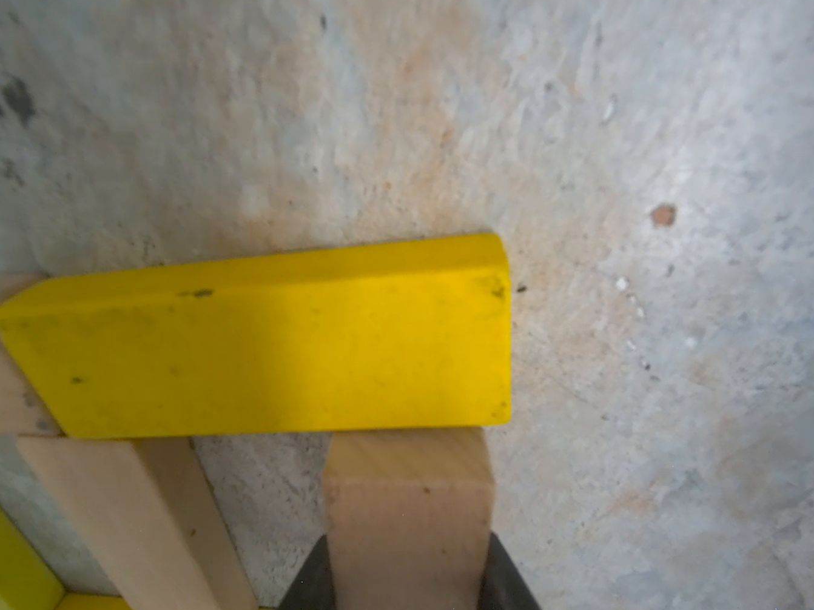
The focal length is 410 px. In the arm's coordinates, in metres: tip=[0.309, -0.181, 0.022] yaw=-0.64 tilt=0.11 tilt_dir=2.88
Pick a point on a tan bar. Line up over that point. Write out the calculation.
Tan bar: at (409, 520)
Going straight down, the gripper lands at: (410, 544)
Offset right in the image: about 0.001 m
Offset up in the image: about 0.025 m
Image right, in the arm's axes = (cos(yaw), sin(yaw)) = (cos(-0.64), sin(-0.64)) = (0.802, -0.597)
Image up, in the arm's axes = (-sin(yaw), cos(yaw)) = (0.597, 0.802)
Move = offset right * image right + offset up * image up = 0.001 * (0.802, -0.597) + 0.025 * (0.597, 0.802) = (0.016, 0.019) m
Target = tip + move = (0.309, -0.181) + (0.016, 0.019) = (0.325, -0.162) m
Length of the move = sqrt(0.016^2 + 0.019^2) = 0.025 m
Lined up before moving (within 0.02 m)? 0.025 >= 0.02, so no
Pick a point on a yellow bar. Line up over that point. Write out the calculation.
Yellow bar: at (255, 338)
Going straight down, the gripper lands at: (410, 544)
Offset right in the image: about -0.026 m
Offset up in the image: about 0.054 m
Image right, in the arm's axes = (cos(yaw), sin(yaw)) = (cos(-0.64), sin(-0.64)) = (0.802, -0.597)
Image up, in the arm's axes = (-sin(yaw), cos(yaw)) = (0.597, 0.802)
Move = offset right * image right + offset up * image up = -0.026 * (0.802, -0.597) + 0.054 * (0.597, 0.802) = (0.011, 0.059) m
Target = tip + move = (0.309, -0.181) + (0.011, 0.059) = (0.320, -0.122) m
Length of the move = sqrt(0.011^2 + 0.059^2) = 0.060 m
Lined up before moving (within 0.02 m)? 0.060 >= 0.02, so no
